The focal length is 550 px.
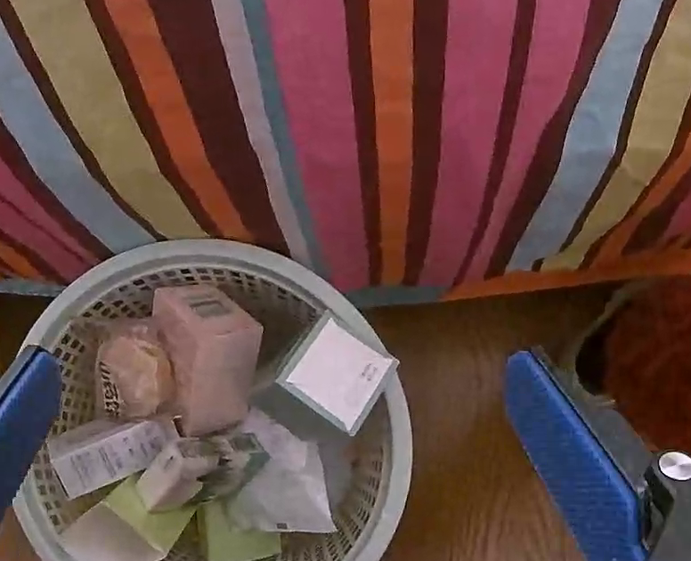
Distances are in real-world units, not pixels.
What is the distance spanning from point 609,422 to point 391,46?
0.14m

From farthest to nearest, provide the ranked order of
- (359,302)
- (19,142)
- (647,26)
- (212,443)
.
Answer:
(359,302)
(212,443)
(19,142)
(647,26)

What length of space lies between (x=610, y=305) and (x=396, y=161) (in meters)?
0.36

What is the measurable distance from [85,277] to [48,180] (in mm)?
88

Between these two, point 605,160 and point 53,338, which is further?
point 53,338

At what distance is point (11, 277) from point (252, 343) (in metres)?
0.21

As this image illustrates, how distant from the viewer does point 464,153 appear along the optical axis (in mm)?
229

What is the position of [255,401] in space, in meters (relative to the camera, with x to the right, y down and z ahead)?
(-0.051, 0.072, 0.314)

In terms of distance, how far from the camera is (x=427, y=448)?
487 mm

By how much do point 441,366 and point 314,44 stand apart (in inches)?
14.96

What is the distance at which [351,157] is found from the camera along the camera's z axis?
0.23 m

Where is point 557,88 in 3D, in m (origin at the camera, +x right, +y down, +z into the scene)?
(0.084, -0.071, 0.192)

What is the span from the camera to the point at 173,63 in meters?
0.18

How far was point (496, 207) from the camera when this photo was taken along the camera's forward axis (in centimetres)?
27.4

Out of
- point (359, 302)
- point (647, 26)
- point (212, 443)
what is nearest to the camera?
point (647, 26)

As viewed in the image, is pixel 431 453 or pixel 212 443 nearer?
pixel 212 443

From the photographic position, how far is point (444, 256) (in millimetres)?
335

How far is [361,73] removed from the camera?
186 mm

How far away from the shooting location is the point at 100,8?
0.15 meters

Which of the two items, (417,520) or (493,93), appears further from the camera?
(417,520)

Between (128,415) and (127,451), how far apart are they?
0.02 metres

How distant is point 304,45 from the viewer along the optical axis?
0.569 feet

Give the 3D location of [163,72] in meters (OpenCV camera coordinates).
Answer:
(-0.066, -0.075, 0.182)
